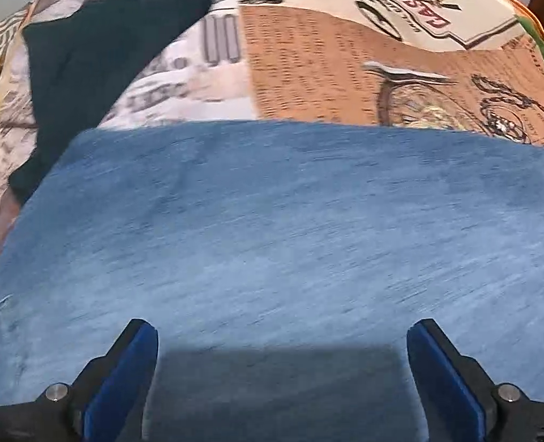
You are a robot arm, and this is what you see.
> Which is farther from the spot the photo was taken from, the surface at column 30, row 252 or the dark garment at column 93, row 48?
the dark garment at column 93, row 48
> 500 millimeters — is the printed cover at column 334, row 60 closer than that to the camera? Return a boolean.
True
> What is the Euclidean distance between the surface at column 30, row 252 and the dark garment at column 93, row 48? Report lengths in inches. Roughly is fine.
~11 inches
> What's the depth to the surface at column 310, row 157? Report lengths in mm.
It's about 167 millimeters away.
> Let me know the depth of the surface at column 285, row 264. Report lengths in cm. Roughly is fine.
About 13 centimeters.
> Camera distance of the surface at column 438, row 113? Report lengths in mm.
I'd estimate 251 millimeters.
